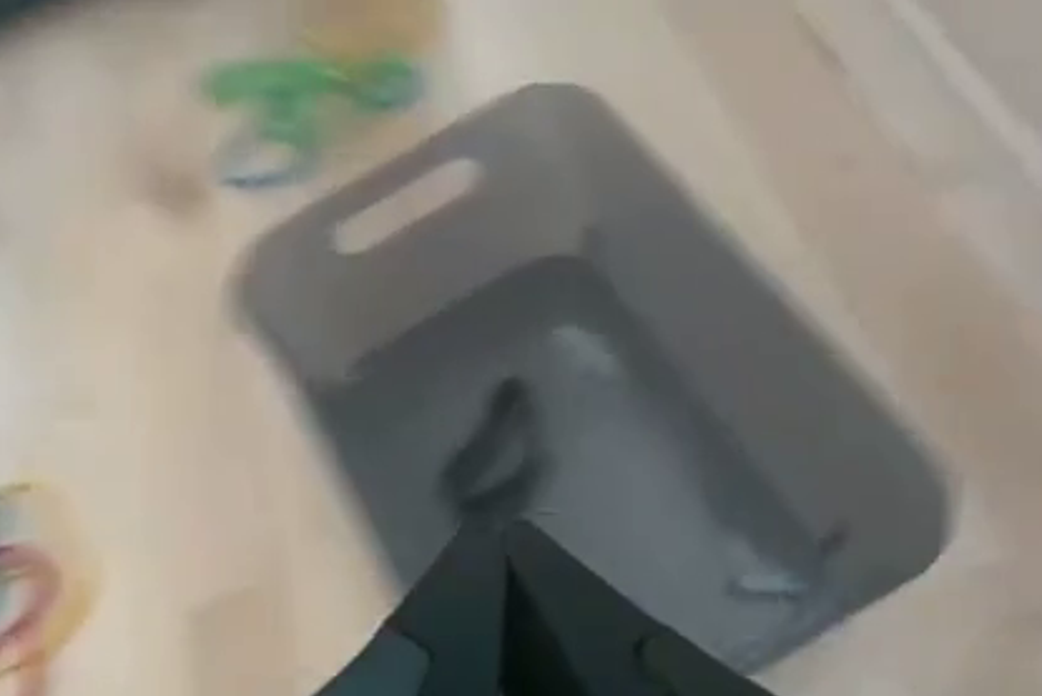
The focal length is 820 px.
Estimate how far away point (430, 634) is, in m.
0.075
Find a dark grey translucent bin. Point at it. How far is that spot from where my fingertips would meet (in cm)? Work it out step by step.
Where the fingertips would meet: pixel (492, 582), depth ≈ 10.9 cm
Dark grey translucent bin: pixel (731, 481), depth ≈ 28.6 cm
Ahead = object depth − fingertip depth = 28.6 − 10.9 = 17.7 cm
Right of the fingertips ≈ 10.1 cm
Down from the fingertips ≈ -0.5 cm
Distance = √(ahead² + right² + down²) = √(17.7² + 10.1² + (-0.5)²) = 20.4 cm
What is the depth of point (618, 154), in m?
0.295
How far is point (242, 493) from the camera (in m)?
0.333
